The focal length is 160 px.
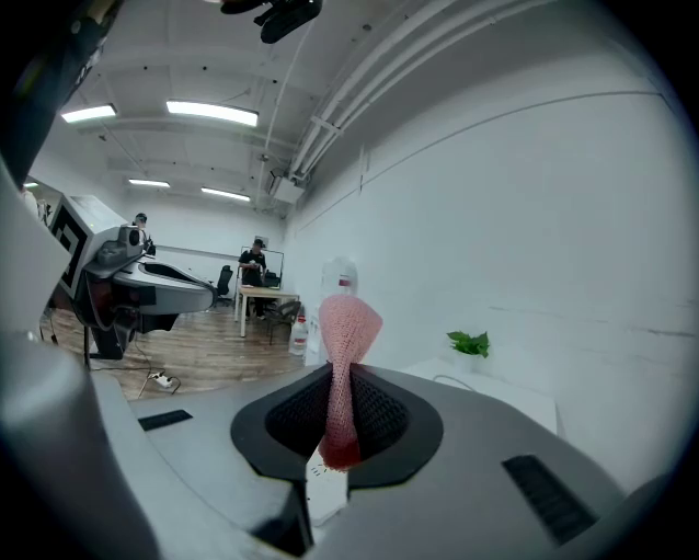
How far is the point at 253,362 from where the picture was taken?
176.6 centimetres

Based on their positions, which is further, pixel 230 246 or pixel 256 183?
pixel 230 246

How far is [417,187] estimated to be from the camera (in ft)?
3.452

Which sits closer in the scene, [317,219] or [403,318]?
[403,318]

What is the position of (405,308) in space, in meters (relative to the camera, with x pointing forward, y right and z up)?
(1.048, 0.371, -0.187)

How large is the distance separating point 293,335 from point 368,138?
2.812m

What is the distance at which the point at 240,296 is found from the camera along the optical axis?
352.1 centimetres

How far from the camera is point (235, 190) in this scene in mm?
3769

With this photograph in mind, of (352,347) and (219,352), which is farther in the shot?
(219,352)

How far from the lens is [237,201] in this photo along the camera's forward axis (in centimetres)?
423.9

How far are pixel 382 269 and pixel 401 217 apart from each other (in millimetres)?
418

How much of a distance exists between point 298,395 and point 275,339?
9.949 feet

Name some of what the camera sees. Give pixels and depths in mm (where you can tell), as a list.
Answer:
- strip [324, 482]
- cloth [348, 323]: 117 mm

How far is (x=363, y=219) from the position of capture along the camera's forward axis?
1.577m

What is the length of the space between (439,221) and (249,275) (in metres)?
3.613

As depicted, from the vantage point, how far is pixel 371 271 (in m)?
1.382

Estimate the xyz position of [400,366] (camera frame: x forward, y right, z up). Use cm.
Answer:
(100.8, 34.2, -57.9)

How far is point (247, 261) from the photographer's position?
127.02 inches
